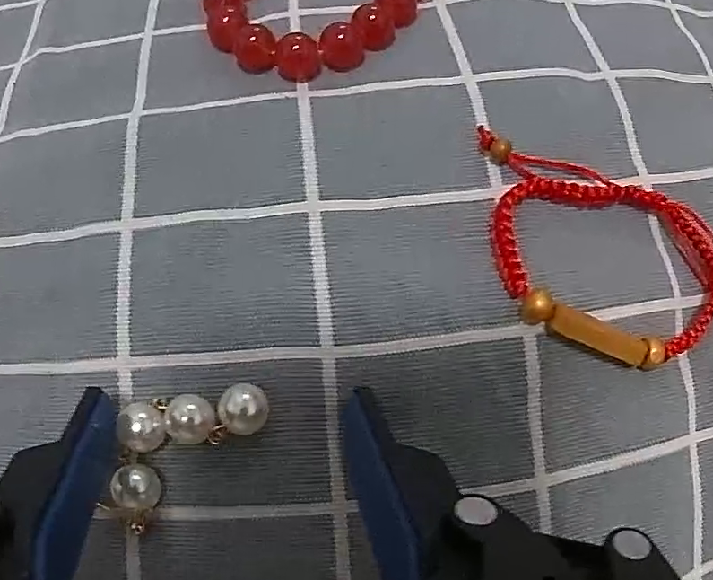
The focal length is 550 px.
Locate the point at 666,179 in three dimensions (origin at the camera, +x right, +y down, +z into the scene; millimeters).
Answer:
(95, -31, 145)

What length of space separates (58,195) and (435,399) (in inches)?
4.49

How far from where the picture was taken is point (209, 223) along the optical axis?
136mm

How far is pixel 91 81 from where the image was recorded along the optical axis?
15.0cm

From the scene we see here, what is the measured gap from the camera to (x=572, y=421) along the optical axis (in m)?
0.12

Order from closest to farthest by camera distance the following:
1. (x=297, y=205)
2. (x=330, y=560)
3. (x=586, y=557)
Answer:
(x=586, y=557) < (x=330, y=560) < (x=297, y=205)

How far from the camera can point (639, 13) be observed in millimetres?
167

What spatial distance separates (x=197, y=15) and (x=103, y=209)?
0.247 ft

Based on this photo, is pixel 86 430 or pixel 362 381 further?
pixel 362 381

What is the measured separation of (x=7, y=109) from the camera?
146 millimetres

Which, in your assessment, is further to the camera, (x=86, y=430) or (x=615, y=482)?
(x=615, y=482)

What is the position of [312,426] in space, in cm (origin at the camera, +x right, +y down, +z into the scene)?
(-0.9, 3.1, 12.3)

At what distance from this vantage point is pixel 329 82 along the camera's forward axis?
5.94 inches

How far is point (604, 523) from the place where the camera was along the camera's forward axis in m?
0.12

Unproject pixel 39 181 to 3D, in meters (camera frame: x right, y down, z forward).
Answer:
(-0.090, -0.031, 0.137)

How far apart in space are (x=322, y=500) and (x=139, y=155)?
10.3 centimetres

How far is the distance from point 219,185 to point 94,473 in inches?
3.15

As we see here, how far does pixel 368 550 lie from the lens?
11.5 cm

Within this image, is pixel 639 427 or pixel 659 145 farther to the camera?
pixel 659 145

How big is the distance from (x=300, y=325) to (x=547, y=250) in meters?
0.07

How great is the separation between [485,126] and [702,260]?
0.245ft

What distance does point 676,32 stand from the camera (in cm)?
16.5

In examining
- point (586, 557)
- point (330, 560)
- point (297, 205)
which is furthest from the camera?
point (297, 205)
